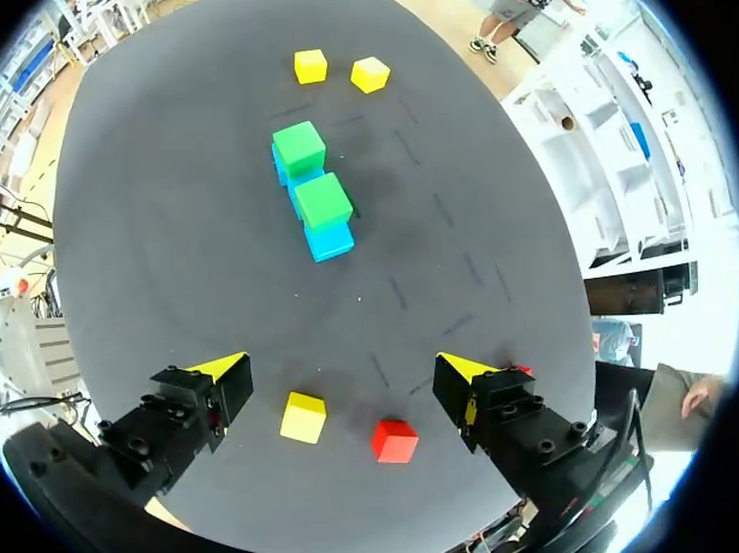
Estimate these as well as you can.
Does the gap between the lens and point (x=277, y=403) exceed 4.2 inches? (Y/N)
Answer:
Y
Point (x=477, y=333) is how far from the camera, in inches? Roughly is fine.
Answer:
9
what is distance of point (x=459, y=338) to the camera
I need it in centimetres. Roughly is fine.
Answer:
23
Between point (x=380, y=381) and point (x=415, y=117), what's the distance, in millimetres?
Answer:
278
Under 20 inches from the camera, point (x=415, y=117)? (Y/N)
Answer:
Y
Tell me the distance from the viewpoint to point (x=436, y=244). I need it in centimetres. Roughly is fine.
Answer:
23
